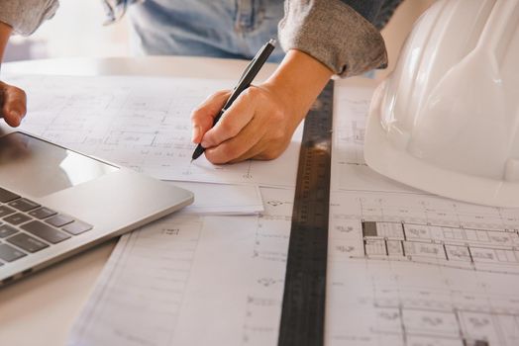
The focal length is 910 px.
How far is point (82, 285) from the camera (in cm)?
57.4
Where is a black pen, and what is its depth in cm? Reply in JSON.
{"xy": [242, 85], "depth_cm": 73.3}
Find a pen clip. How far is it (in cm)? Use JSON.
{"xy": [254, 60], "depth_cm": 74.0}
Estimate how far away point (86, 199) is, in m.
0.628
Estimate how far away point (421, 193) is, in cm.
68.1
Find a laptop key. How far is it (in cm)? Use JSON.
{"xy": [45, 231], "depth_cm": 58.7}
